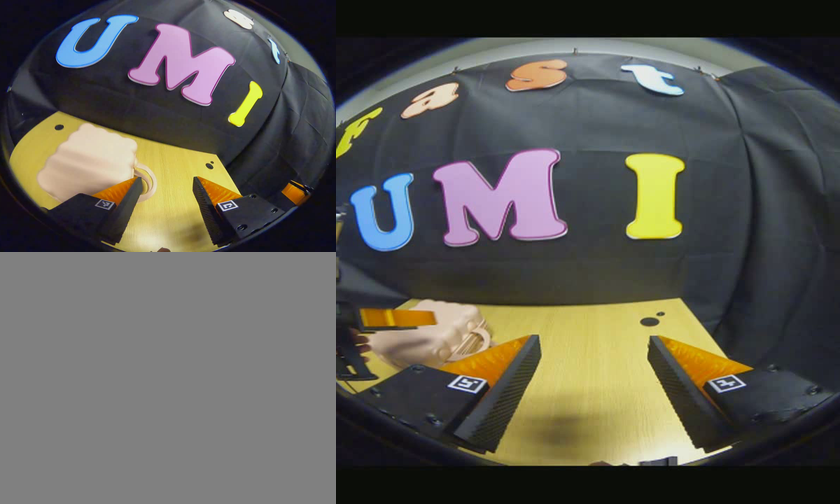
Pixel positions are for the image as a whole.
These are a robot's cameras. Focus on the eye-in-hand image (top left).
Depth of the table seen at [173, 168] from the viewer?
A) 31.8 centimeters B) 54.3 centimeters
B) 54.3 centimeters
Which one is deeper in the image, point [234, 62] or point [190, 128]?
A) point [234, 62] B) point [190, 128]
B) point [190, 128]
The table seen at [173, 168] and point [203, 137]: distance?
A) 25.0 centimeters B) 13.8 centimeters C) 7.7 centimeters
A) 25.0 centimeters
Is point [183, 108] at less than 93 centimeters from the camera?
A) Yes B) No
A) Yes
